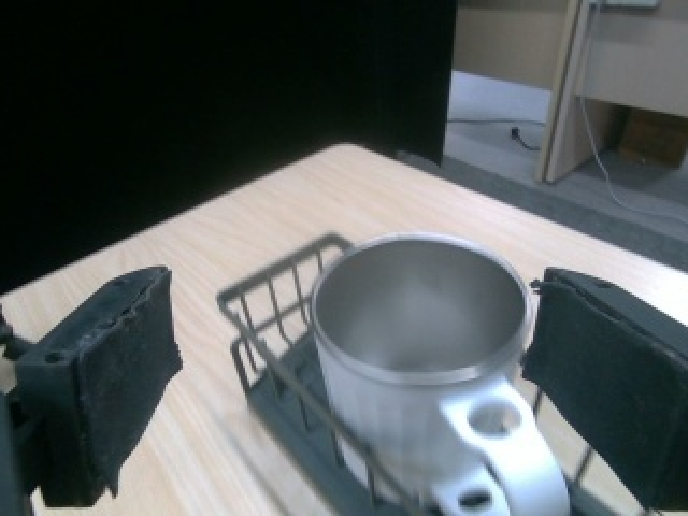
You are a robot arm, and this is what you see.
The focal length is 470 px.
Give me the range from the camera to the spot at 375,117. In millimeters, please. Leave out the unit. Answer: 1382
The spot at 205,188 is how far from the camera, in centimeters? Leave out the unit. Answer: 99.4
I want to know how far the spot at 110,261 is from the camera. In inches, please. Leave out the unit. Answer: 19.0
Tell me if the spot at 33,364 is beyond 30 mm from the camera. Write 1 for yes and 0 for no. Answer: 1
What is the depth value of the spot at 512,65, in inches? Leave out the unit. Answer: 65.2
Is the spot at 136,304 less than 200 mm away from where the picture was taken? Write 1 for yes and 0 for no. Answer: 1
